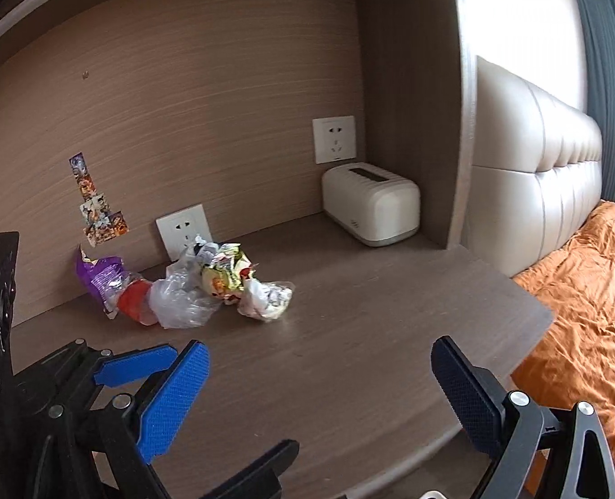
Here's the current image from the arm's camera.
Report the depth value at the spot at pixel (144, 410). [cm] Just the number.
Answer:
6.2
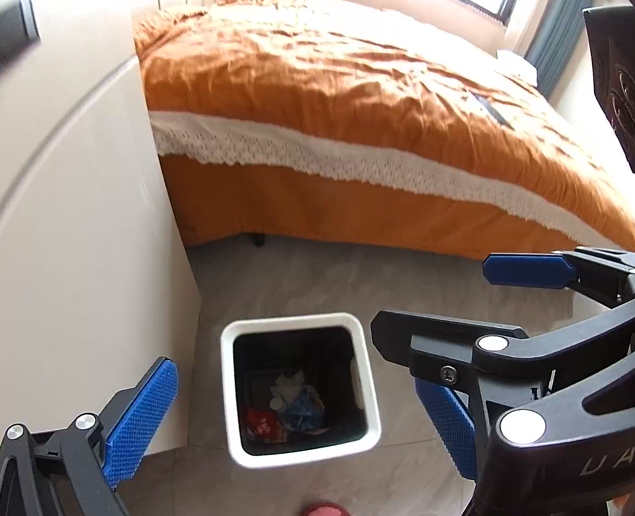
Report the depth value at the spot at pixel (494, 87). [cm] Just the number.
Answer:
72.1
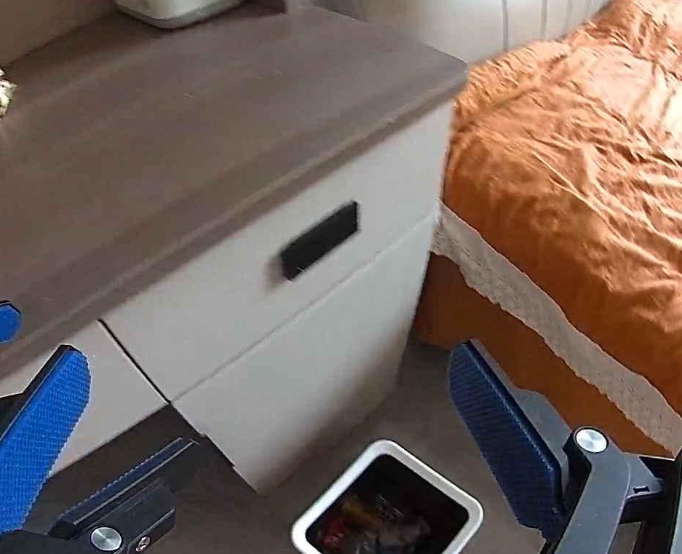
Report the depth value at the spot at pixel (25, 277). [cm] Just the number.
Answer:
20.1
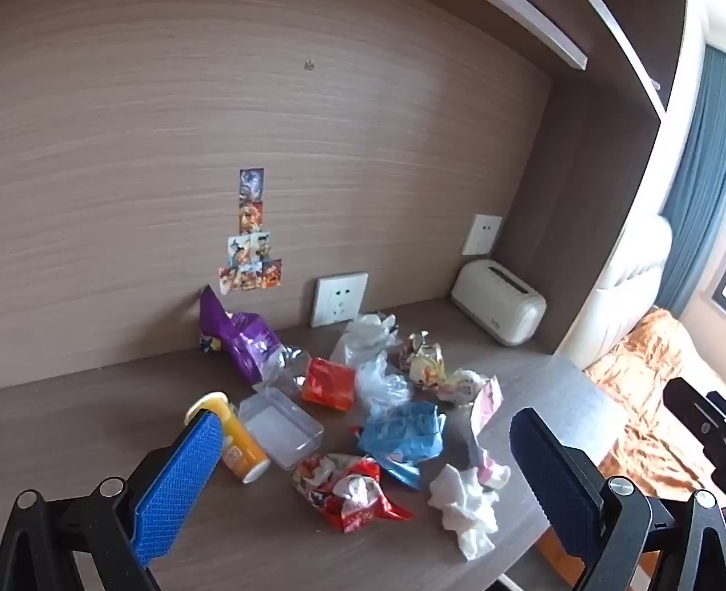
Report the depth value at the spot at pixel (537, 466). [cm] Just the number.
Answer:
8.2
